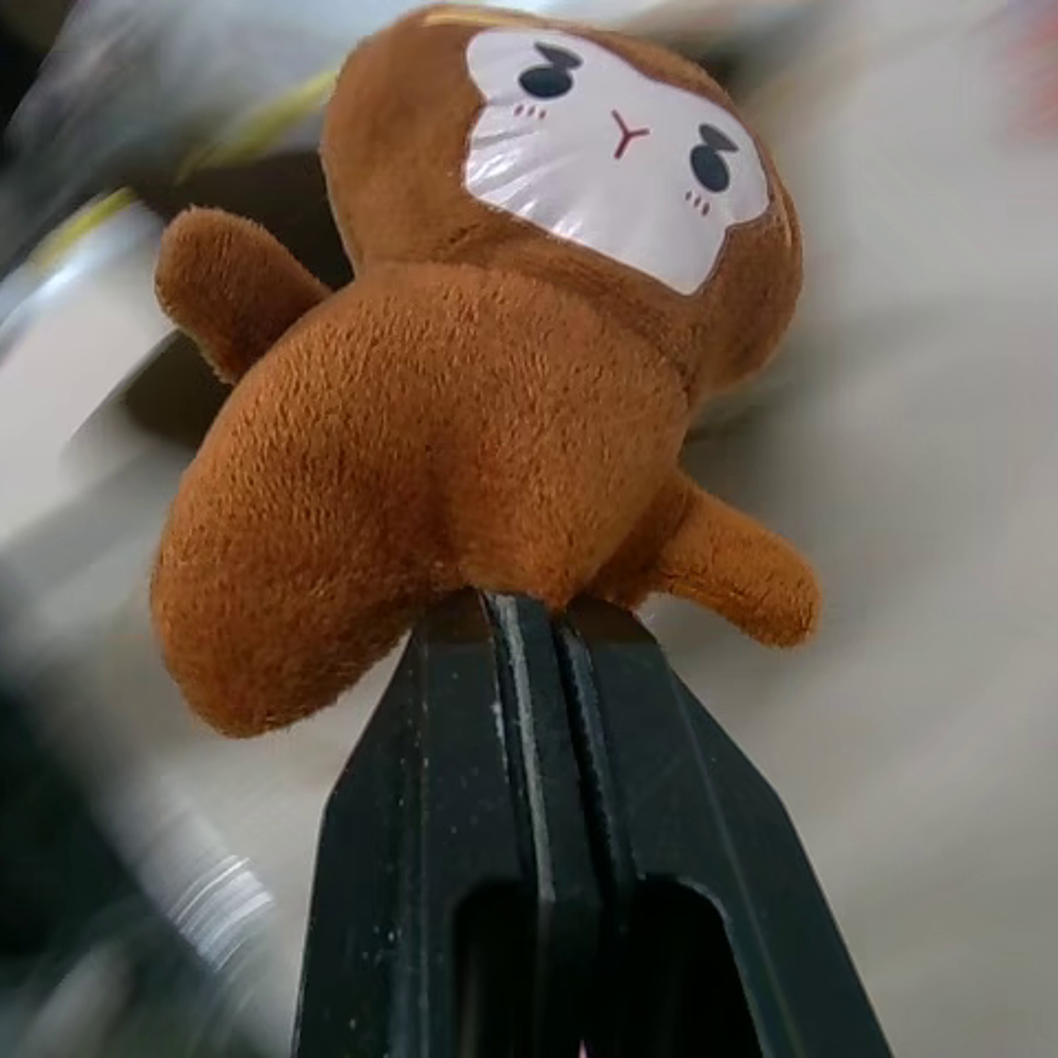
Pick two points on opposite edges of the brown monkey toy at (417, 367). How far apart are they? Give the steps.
Real span ≈ 9.1 cm
Edge pixels: (225, 377), (773, 349)
Span in the image = √((773 − 225)² + (377 − 349)²) = 549 px
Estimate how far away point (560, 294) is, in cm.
11.0
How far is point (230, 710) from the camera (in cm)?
10.3
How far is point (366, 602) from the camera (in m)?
0.100
